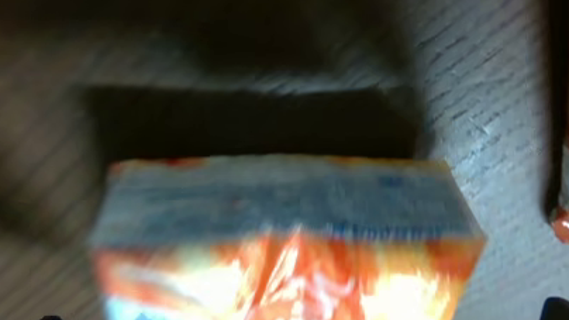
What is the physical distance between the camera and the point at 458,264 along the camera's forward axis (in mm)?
81

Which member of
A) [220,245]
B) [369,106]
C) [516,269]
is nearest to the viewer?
[220,245]

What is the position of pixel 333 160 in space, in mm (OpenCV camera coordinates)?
(11, 0, 99)

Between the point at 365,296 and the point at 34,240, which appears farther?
the point at 34,240

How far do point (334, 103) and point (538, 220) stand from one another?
0.227ft

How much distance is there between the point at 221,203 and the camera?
0.085m

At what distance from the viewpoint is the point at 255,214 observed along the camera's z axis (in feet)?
0.270

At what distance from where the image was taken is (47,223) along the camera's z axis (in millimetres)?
106

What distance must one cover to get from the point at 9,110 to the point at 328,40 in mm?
64

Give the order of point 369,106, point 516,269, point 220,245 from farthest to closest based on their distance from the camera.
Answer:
point 516,269 > point 369,106 > point 220,245

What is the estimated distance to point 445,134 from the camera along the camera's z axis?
0.104m

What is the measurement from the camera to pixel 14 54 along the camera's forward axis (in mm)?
86

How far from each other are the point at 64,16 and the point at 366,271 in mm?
71

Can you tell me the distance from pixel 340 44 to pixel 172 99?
3.5 cm

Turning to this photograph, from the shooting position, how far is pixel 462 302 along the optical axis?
0.136 meters

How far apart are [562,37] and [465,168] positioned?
0.035 meters

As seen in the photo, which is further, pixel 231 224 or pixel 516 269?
pixel 516 269

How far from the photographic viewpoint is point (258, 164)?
0.314 ft

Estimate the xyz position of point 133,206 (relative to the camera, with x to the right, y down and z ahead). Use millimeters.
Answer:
(-27, 9, 83)

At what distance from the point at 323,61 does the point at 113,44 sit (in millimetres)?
40

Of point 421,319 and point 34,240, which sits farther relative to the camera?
point 34,240

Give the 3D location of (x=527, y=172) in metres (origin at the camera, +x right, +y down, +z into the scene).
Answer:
(0.061, 0.003, 0.112)

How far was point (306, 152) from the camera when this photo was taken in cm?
10.3
